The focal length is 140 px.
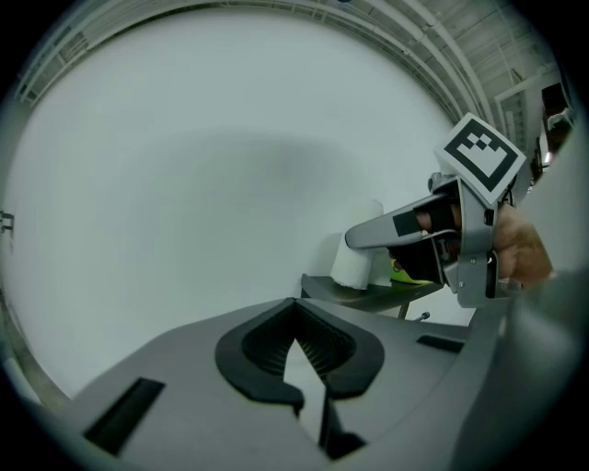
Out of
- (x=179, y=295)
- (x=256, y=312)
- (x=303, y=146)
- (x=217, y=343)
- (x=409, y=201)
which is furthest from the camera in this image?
(x=409, y=201)

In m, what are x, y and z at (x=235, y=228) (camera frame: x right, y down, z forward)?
(-0.078, -0.007, 0.176)

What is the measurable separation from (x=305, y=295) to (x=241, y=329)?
0.466 feet

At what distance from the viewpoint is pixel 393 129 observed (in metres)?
0.272

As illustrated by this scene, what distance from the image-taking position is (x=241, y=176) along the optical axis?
178 mm

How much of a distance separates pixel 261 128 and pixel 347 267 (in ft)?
0.769

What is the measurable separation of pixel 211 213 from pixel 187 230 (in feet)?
0.132

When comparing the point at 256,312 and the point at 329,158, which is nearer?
the point at 256,312

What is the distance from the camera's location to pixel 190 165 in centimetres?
15.8

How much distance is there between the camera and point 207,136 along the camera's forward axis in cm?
16.4

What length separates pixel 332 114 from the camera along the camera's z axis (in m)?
0.220

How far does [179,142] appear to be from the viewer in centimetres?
15.2

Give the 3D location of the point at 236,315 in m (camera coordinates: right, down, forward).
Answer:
(-0.036, 0.051, 0.076)

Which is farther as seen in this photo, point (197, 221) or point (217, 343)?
point (197, 221)

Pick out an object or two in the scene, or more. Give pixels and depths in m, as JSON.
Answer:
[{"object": "shelf", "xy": [367, 292], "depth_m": 0.131}]

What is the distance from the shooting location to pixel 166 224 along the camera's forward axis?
0.491ft

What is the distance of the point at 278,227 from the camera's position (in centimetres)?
19.1

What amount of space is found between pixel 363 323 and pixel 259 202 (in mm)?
174
